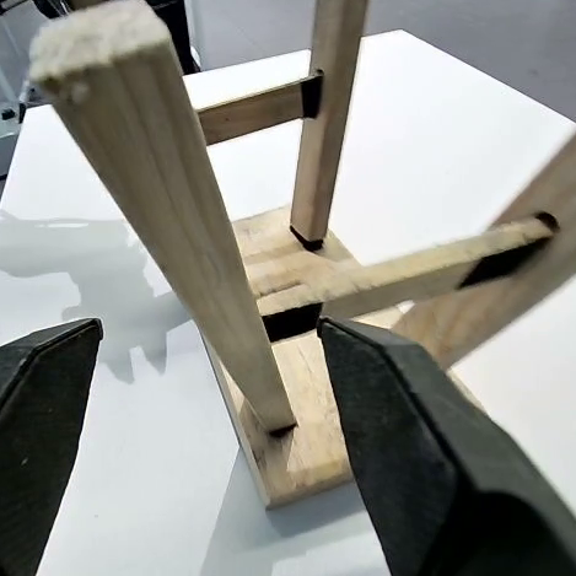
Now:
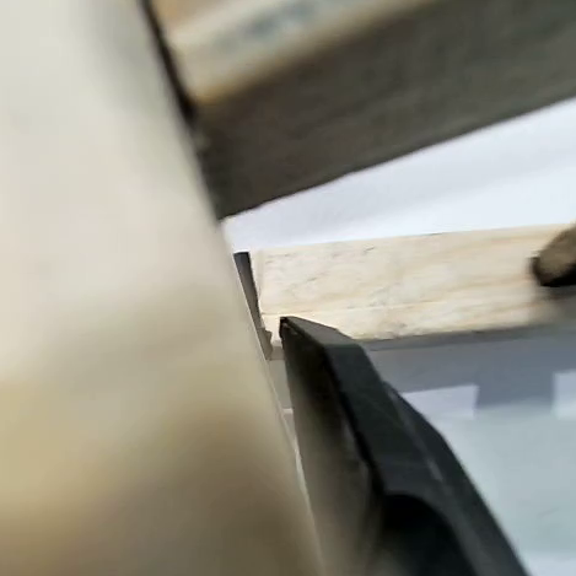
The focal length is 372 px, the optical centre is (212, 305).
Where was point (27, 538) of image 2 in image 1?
out of view
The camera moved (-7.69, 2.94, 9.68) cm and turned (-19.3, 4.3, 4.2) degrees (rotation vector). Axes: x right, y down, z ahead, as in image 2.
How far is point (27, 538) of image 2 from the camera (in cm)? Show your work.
Match in image 1: out of view, so can't triangulate
Depth ≈ 5.4 cm
